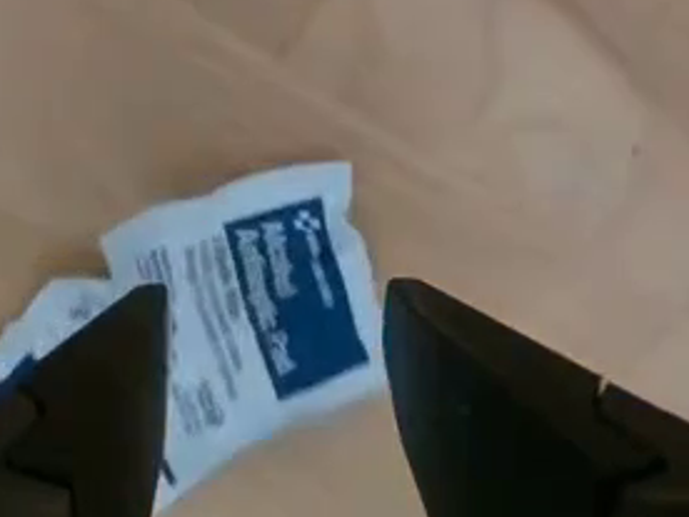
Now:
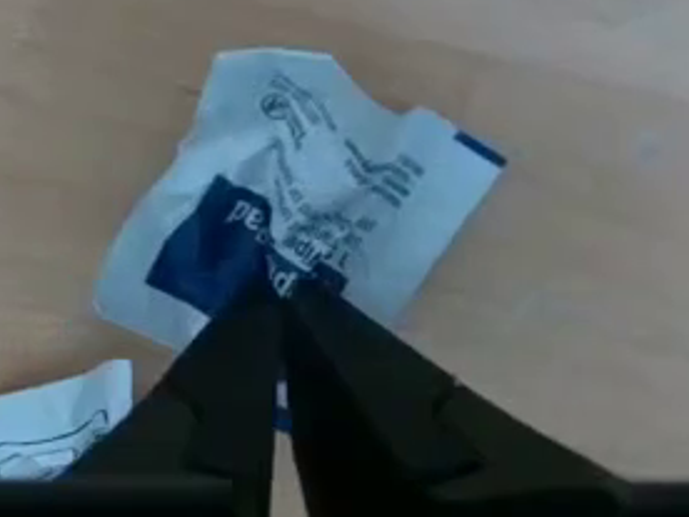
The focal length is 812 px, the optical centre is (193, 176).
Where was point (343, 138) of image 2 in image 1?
hidden
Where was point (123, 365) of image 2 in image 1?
out of view
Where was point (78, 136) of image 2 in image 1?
out of view
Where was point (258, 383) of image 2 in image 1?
on the gripper
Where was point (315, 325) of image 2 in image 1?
on the gripper
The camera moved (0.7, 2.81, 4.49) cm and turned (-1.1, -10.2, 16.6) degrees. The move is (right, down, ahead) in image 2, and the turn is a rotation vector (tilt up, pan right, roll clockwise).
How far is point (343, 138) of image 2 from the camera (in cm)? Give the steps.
In image 1: hidden, so can't triangulate
Estimated depth ≈ 10.1 cm
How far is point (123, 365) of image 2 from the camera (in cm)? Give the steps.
In image 1: out of view, so can't triangulate
Estimated depth ≈ 11.0 cm
